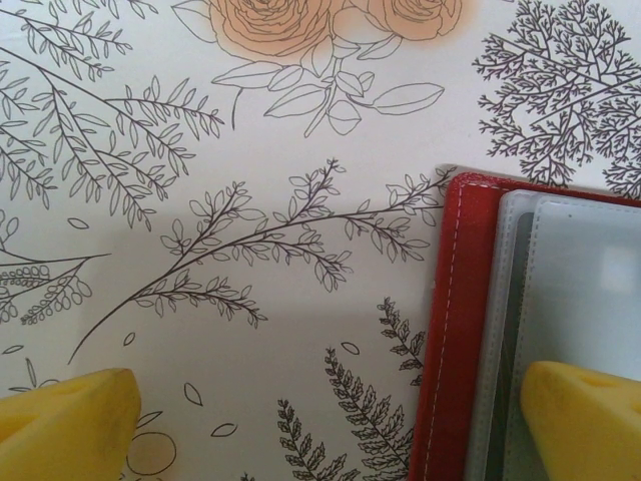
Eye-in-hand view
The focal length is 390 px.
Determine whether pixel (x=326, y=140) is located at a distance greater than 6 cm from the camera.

yes

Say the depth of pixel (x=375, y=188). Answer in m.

roughly 0.107 m

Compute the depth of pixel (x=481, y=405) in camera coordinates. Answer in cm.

roughly 9.9 cm

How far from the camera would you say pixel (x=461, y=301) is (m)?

roughly 0.102 m

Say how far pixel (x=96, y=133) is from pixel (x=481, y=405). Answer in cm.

roughly 12.5 cm

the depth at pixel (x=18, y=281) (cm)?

roughly 10.2 cm

